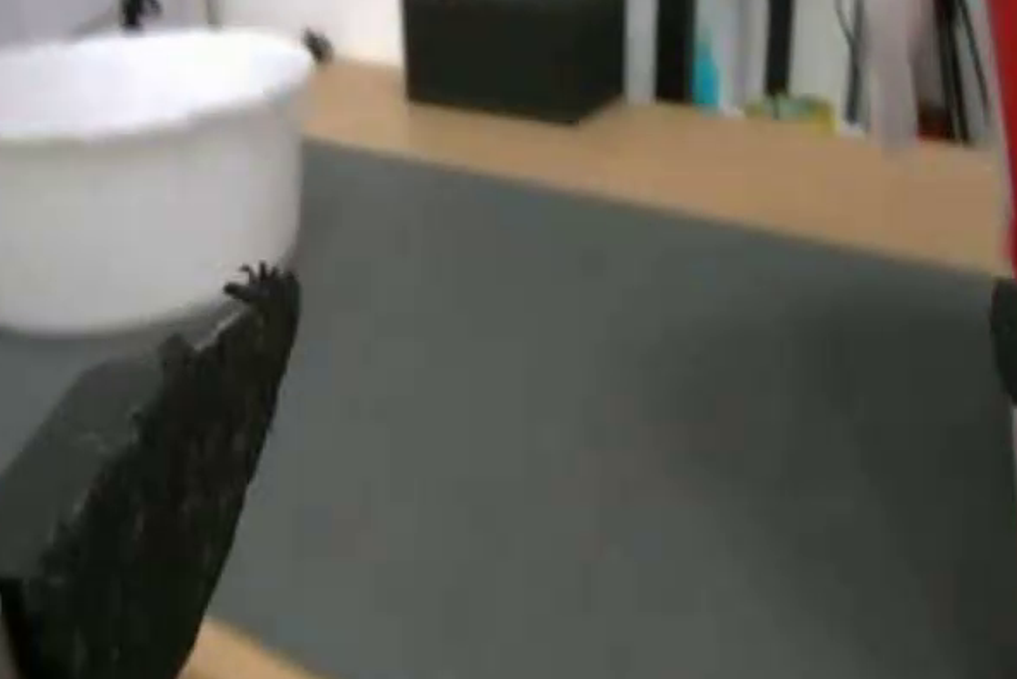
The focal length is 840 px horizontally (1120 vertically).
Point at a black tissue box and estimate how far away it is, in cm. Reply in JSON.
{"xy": [536, 52], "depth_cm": 81.0}
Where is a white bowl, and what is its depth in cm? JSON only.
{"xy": [100, 176], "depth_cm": 42.7}
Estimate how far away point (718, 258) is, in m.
0.559
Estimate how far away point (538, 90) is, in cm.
82.0
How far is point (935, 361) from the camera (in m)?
0.448
